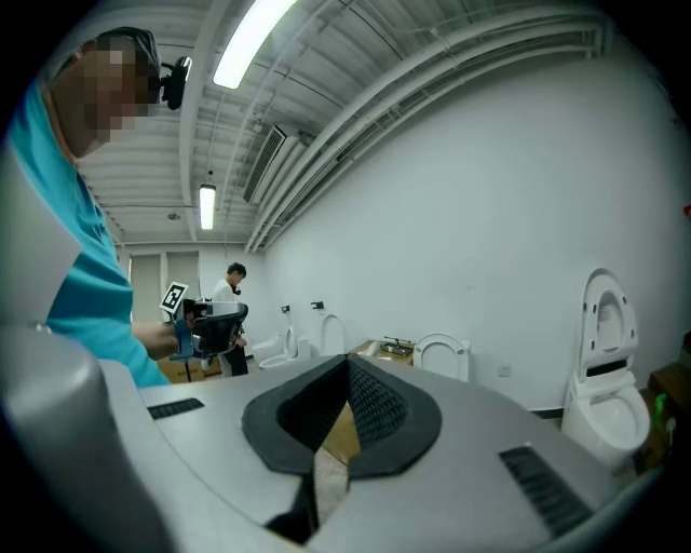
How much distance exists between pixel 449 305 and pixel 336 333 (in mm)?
1061

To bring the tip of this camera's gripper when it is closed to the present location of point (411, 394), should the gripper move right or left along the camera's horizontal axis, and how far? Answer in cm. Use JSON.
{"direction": "right", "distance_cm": 3.6}

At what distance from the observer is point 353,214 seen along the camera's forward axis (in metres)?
1.698

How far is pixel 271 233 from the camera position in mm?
3323

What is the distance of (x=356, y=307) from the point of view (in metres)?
1.725

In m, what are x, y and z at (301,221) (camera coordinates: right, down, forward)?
(-0.731, -0.835, 2.498)

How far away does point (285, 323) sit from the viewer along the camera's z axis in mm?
3187

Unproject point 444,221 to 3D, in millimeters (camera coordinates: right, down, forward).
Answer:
(711, -380, 1058)

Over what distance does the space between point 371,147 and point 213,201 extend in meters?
2.090

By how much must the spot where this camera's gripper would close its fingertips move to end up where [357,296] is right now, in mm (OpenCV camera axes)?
(121, 189, 1603)

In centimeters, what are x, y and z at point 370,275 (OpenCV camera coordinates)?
(23.2, 2.2, 157.3)

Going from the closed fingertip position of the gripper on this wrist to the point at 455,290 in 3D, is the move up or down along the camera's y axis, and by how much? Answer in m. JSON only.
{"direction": "down", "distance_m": 0.062}

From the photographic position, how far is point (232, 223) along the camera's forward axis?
288.4 centimetres

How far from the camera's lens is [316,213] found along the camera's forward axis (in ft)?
7.172

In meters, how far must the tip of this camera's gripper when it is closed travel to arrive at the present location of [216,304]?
0.288

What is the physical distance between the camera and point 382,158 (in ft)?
4.524

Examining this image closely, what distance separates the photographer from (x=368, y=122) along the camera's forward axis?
3.566 feet

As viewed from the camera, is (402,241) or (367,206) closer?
(402,241)

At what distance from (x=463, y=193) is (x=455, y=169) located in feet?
0.695

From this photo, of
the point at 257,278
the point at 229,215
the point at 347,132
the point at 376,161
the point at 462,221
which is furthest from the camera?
the point at 257,278

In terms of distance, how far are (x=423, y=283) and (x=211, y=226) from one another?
124.76 inches

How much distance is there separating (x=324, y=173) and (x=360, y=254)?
1144 mm

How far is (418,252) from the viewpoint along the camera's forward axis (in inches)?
48.05

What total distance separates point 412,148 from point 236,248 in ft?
13.372

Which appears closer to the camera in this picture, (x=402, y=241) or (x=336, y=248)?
(x=402, y=241)

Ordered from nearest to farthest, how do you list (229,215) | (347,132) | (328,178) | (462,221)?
(462,221) < (347,132) < (328,178) < (229,215)

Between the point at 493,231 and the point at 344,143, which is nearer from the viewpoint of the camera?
the point at 493,231
